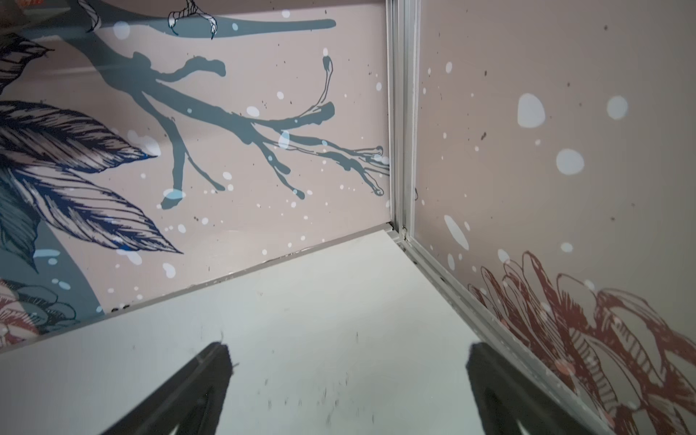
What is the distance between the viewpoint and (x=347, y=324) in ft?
1.106

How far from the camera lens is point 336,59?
0.418 meters

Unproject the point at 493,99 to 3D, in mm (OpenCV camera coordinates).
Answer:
(172, -129, 291)

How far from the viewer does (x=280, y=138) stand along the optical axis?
0.441 m

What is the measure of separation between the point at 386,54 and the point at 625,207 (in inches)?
15.38

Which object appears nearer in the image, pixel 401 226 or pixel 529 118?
pixel 529 118

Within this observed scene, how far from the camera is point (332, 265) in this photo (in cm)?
44.1

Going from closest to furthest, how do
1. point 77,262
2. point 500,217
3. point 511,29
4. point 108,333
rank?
point 511,29 → point 500,217 → point 108,333 → point 77,262

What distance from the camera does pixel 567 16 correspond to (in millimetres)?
206

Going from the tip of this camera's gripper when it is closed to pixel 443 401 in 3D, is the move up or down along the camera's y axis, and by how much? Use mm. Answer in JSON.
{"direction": "down", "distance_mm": 130}

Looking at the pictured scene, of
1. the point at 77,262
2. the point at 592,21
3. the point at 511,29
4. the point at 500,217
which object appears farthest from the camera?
the point at 77,262

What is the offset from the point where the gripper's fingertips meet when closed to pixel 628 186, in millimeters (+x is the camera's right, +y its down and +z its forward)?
(228, -72, 104)

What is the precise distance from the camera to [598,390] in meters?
0.263

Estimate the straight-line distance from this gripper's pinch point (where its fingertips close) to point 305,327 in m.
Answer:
0.269

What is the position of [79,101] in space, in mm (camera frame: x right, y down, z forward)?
(-362, -142, 327)

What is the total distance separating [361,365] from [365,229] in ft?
1.010

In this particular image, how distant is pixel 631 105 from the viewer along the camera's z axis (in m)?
0.185

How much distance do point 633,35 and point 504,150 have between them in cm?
13.0

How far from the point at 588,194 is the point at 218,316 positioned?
1.547ft

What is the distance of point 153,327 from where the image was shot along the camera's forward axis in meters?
0.364

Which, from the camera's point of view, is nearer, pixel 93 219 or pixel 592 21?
pixel 592 21

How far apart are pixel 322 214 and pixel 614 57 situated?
439 millimetres

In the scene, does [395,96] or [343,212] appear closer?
[395,96]

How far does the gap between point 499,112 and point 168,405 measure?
35.5cm

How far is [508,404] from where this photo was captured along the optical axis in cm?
7.2

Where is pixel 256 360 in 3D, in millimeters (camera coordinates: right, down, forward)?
(-116, 171, 307)

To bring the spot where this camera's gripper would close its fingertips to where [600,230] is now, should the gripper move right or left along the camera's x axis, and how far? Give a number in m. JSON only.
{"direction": "right", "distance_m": 0.231}
